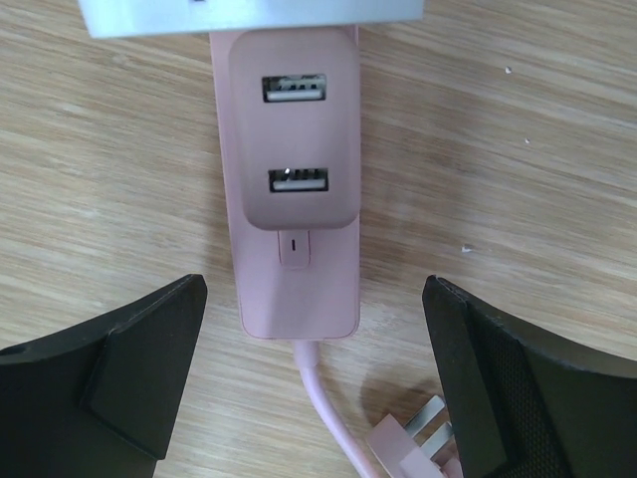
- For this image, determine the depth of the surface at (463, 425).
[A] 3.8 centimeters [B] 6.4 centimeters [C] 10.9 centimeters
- [C]
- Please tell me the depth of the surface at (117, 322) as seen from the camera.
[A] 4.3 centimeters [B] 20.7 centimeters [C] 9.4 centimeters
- [C]
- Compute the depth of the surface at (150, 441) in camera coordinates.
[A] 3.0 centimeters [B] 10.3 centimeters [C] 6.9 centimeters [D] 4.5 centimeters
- [B]
